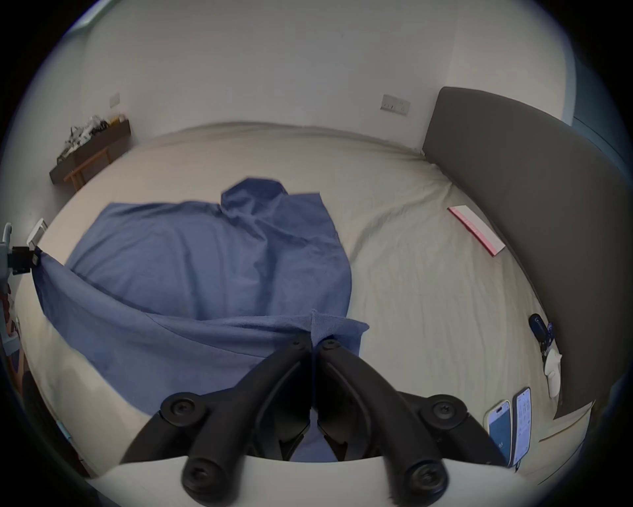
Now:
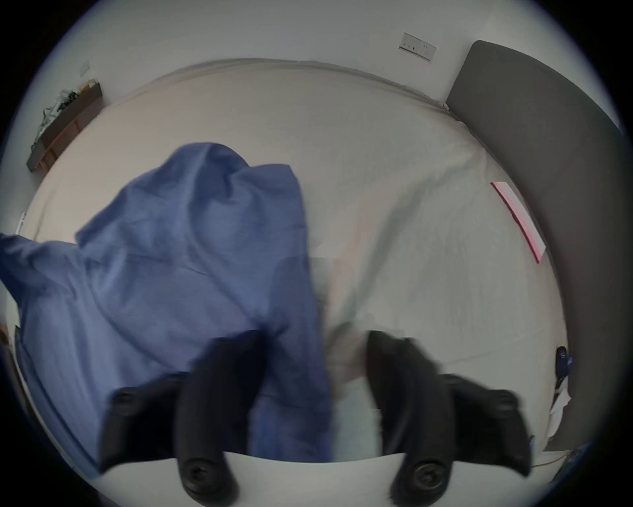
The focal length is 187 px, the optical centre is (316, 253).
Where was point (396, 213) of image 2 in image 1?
[368, 230]
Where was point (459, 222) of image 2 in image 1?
[409, 233]
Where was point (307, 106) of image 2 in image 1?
[317, 173]
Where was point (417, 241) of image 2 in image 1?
[379, 241]
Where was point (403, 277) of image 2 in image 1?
[371, 255]
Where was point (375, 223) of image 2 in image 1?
[357, 234]
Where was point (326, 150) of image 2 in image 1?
[331, 201]
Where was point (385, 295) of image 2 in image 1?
[363, 261]
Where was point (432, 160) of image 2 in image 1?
[395, 201]
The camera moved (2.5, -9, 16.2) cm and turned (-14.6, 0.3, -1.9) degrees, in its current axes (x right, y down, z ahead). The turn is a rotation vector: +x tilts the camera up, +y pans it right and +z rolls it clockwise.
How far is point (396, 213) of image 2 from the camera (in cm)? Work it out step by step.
Match in image 1: (368, 230)
Lens distortion: small
Corrected for the turn = (368, 230) rotated by (14.6, -0.3, 1.9) degrees = (372, 181)
Parallax in y = 181 - 213 = -32 px
Pixels from centre = 181 - 253 = -72 px
Depth = (focal length * move down - pixels from centre * move ahead) / parallax = (187 * (-9) - (-72) * 16.2) / (-32) = (-1683 - (-1166.4)) / (-32) = -516.6 / (-32) = 16.1 cm
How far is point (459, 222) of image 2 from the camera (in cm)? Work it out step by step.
Match in image 1: (409, 233)
Lens distortion: too large to triangulate
Depth by eye ≈ 18.0 cm
